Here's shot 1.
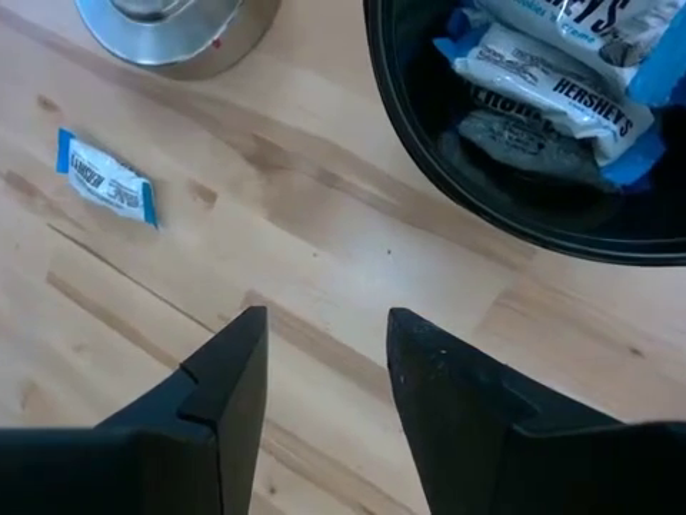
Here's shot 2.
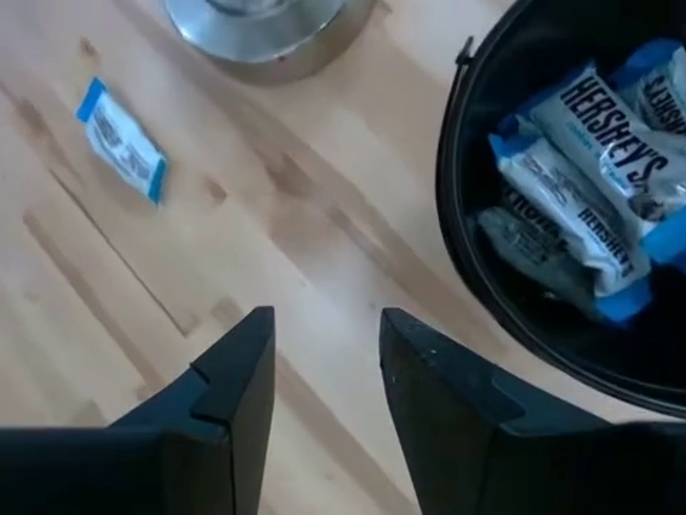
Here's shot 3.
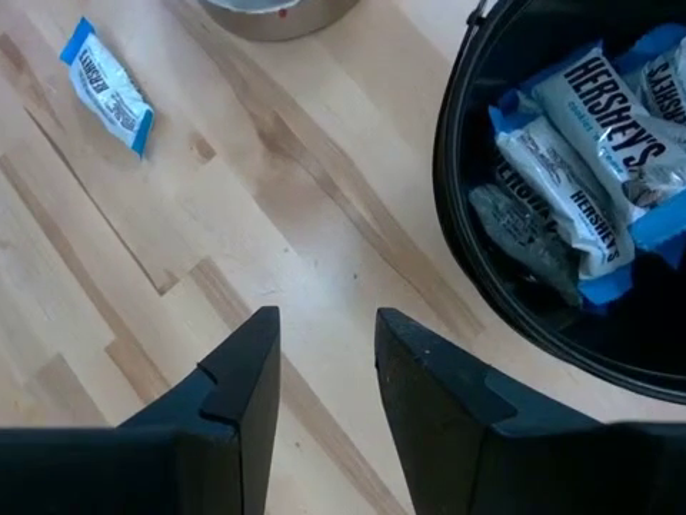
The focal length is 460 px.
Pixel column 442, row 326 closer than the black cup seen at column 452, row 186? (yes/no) No.
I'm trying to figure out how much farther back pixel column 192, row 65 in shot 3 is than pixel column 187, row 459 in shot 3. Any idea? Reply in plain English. It's 24.0 cm farther away.
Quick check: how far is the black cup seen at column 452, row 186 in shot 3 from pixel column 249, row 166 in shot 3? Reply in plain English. Straight line: 16.1 cm.
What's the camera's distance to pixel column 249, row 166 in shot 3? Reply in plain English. Its depth is about 27.7 cm.
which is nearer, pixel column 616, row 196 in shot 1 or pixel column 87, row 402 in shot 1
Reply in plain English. Pixel column 616, row 196 in shot 1, I think.
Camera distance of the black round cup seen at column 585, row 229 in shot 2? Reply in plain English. Roughly 19.2 cm from the viewpoint.
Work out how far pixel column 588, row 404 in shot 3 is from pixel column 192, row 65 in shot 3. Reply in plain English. 29.5 cm
